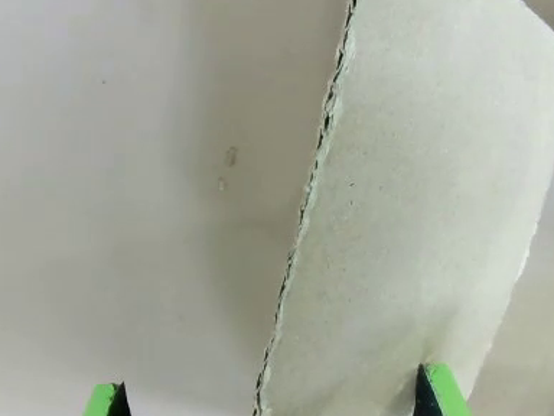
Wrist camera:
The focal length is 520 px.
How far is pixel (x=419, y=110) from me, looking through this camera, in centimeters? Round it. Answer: 12
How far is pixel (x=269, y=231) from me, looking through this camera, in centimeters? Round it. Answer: 27
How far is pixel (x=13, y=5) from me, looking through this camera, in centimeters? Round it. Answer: 22
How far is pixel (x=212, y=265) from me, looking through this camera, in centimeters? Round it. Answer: 27
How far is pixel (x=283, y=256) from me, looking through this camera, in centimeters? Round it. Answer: 27
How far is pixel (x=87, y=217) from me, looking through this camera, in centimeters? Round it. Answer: 26
